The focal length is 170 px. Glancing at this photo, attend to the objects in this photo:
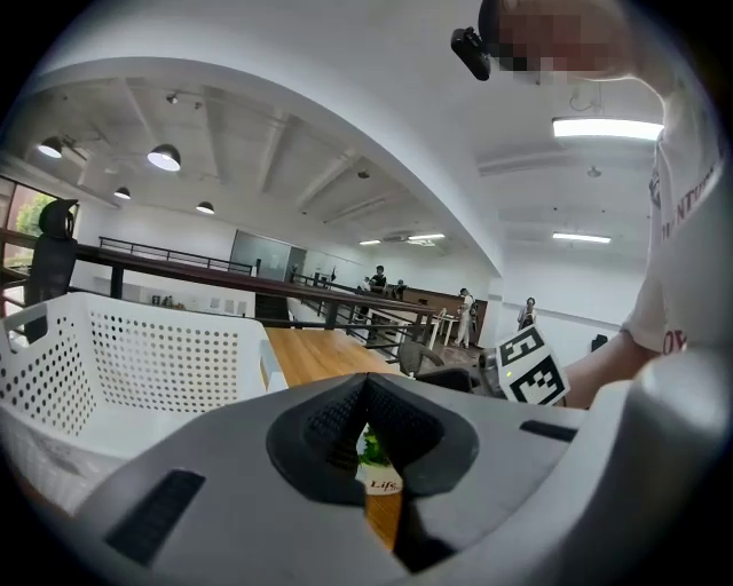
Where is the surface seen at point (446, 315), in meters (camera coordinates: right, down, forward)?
(2.214, 0.676, 4.407)

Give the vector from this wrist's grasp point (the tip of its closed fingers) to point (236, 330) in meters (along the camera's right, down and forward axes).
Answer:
(-0.217, 0.012, 0.132)

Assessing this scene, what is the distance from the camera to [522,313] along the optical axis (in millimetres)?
3211

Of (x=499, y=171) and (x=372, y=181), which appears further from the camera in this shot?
(x=372, y=181)

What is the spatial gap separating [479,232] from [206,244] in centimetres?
750.6

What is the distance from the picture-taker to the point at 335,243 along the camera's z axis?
20.888 ft

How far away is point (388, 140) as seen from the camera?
3.641ft

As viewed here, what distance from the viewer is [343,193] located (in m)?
4.44

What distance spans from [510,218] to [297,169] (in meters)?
5.26

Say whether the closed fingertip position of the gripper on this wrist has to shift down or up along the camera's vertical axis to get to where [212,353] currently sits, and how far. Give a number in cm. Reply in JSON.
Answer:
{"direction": "down", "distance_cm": 4.9}

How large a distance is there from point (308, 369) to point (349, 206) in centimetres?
541.6

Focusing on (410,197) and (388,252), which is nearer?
(410,197)

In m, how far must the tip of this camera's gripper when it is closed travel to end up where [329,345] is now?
0.72

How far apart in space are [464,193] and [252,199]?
623.7cm

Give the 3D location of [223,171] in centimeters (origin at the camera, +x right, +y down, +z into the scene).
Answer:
(-418.7, -357.1, 367.5)

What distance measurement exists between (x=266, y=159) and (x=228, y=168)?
64.31 inches

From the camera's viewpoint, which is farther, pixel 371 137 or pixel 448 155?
pixel 448 155

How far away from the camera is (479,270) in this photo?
4539mm

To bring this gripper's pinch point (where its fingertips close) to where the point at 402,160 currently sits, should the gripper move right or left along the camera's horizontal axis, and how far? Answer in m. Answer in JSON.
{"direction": "right", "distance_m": 0.308}

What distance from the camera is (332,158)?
3187mm

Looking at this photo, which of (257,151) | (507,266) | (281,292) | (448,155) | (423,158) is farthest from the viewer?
(507,266)

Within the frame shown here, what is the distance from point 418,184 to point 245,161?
187.12 inches

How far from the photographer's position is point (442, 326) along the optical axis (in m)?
4.44

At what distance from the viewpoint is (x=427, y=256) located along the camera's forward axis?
5658mm

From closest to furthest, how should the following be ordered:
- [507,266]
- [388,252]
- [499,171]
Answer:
[499,171]
[507,266]
[388,252]

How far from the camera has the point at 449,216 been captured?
6.206 feet

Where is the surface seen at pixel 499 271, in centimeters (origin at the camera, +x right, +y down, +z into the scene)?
(326.2, -45.0, 353.2)
